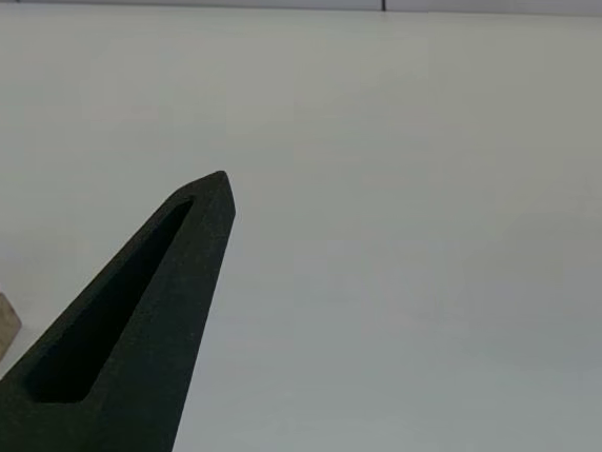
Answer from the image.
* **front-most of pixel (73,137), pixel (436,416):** Pixel (436,416).
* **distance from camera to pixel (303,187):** 503 mm.
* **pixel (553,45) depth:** 626 mm.
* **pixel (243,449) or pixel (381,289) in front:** Pixel (243,449).
